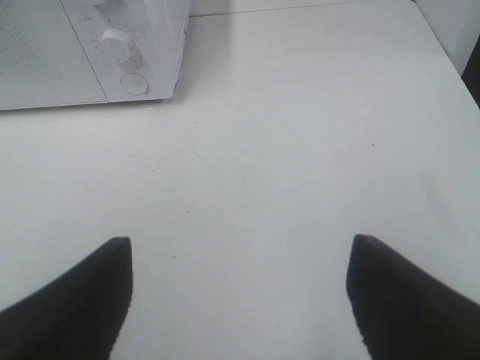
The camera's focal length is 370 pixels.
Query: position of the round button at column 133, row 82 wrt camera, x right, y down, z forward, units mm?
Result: (-142, -111, 503)
